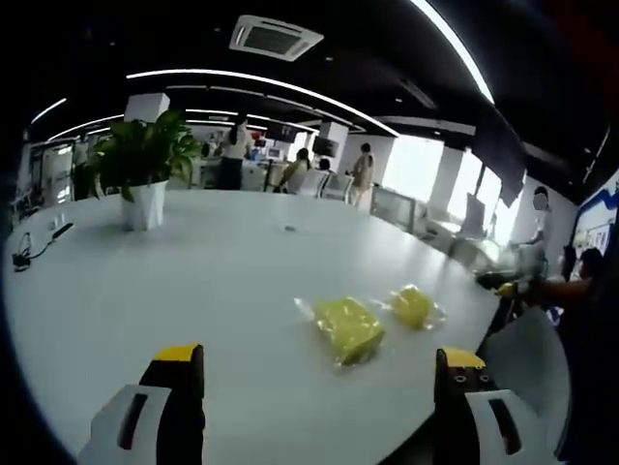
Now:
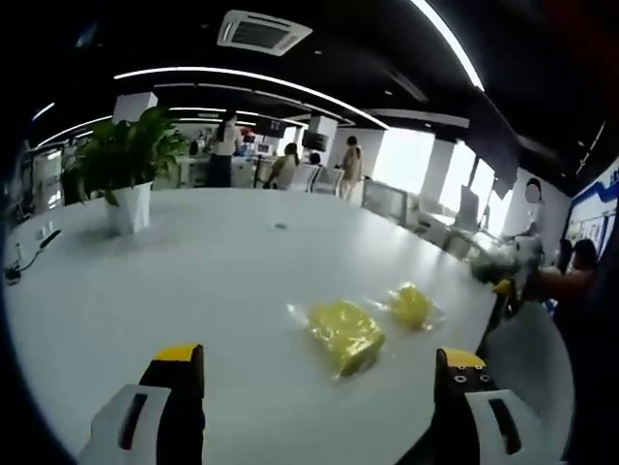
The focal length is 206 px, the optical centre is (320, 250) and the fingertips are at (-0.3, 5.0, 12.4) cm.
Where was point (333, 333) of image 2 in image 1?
[336, 325]
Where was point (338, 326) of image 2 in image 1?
[341, 319]
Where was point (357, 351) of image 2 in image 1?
[358, 343]
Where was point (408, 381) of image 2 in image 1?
[407, 375]
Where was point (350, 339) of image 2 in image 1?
[352, 331]
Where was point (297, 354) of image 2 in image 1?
[301, 347]
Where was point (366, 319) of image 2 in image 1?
[368, 315]
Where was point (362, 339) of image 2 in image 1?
[363, 332]
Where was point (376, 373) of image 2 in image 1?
[376, 366]
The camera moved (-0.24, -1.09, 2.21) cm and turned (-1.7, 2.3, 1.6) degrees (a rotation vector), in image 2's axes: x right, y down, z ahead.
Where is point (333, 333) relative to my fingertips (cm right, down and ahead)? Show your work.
Match in image 1: (336, 325)
Lens distortion: too large to triangulate
Depth ~ 23.8 cm
Right of the camera ~ 1.6 cm
Down from the camera ~ 10.2 cm
From the fingertips = (right, down, depth) - fingertips = (1.6, 10.2, 23.8) - (-0.3, 5.0, 12.4) = (1.9, 5.2, 11.4) cm
Between the fingers? no
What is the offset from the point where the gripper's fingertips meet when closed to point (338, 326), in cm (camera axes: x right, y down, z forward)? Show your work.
Match in image 1: (341, 319)
Lens distortion: too large to triangulate
Depth ~ 24.7 cm
Right of the camera ~ 2.3 cm
Down from the camera ~ 9.6 cm
From the fingertips = (right, down, depth) - fingertips = (2.3, 9.6, 24.7) - (-0.3, 5.0, 12.4) = (2.6, 4.6, 12.3) cm
Between the fingers? no
